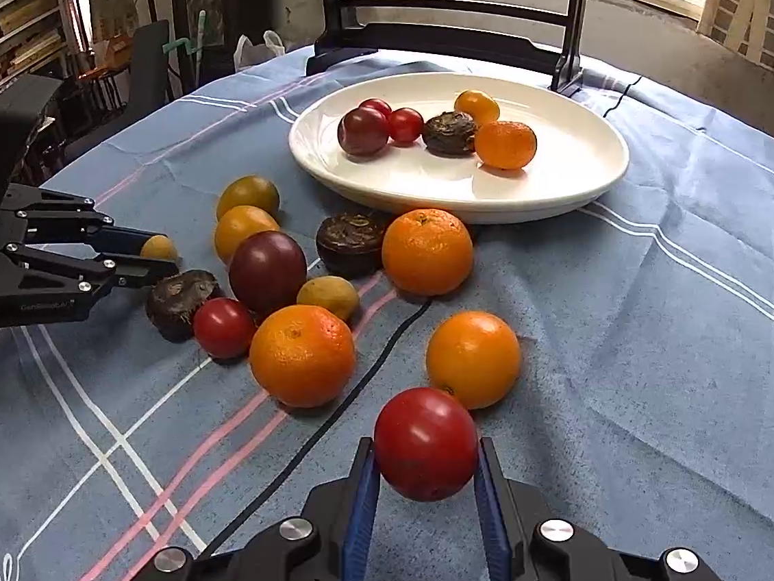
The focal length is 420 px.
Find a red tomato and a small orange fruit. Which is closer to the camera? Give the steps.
Red tomato: pixel (426, 438), depth ≈ 10.5 cm
Small orange fruit: pixel (472, 357), depth ≈ 15.5 cm
Compare the depths: 10.5 < 15.5
Answer: red tomato
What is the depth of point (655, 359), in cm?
18.9
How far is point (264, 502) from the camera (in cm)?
14.4
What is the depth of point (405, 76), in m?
0.356
